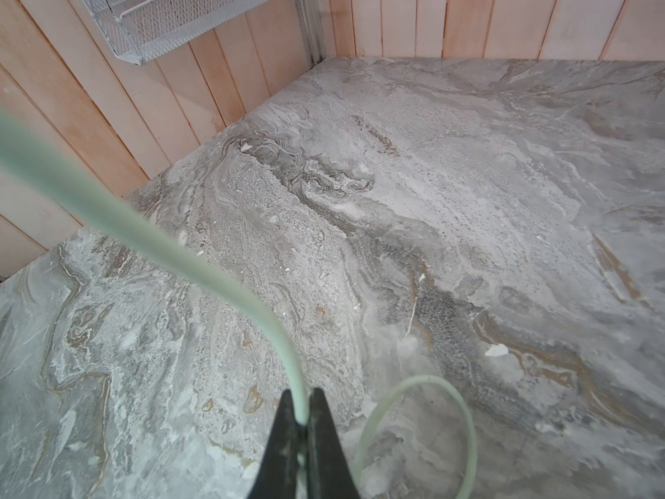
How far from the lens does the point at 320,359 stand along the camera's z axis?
19.5 cm

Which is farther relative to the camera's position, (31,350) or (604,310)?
(31,350)

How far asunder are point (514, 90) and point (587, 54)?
0.129 metres

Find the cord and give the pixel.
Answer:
(180, 255)

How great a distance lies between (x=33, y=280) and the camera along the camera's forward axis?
31.7 centimetres

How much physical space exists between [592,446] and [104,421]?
297 mm

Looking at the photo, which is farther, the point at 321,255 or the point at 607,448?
the point at 321,255

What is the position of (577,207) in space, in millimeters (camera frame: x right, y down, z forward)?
(183, -30, 235)

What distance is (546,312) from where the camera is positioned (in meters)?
0.191

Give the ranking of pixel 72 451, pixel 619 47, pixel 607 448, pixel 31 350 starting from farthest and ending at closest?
pixel 619 47
pixel 31 350
pixel 72 451
pixel 607 448

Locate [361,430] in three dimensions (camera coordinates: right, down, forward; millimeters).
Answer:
(16, 98, 167)

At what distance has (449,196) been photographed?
10.55 inches

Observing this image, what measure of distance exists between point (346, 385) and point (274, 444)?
0.123 meters

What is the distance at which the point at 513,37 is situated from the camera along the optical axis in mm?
425

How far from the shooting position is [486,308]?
198 millimetres

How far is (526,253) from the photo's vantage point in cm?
21.8

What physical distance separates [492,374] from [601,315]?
0.240ft

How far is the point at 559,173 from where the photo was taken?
260mm
